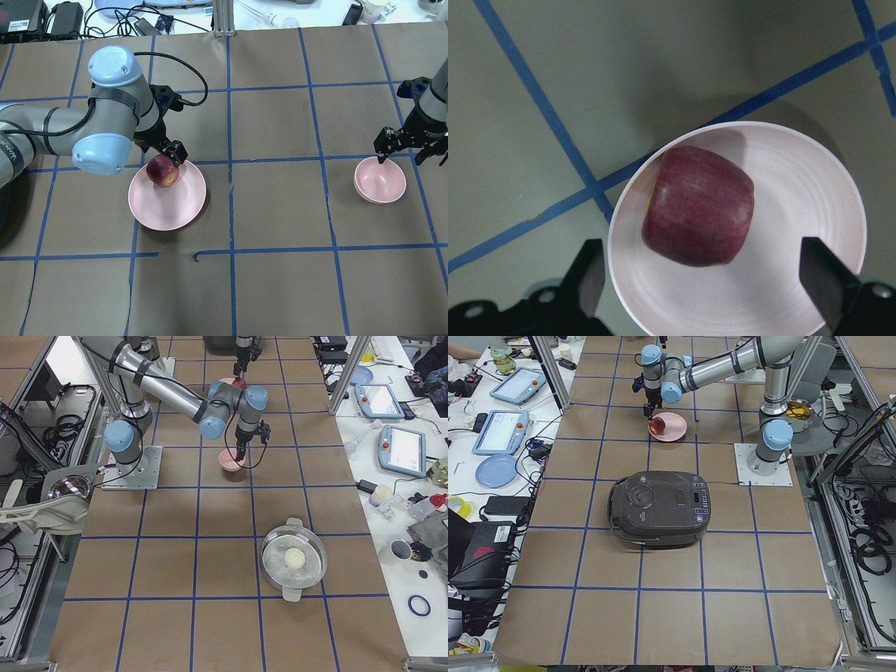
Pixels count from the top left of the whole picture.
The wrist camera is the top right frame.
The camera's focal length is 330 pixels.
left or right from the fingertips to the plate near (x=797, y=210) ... right
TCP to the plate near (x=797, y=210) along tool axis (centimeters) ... 11
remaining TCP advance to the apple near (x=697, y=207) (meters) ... 0.03
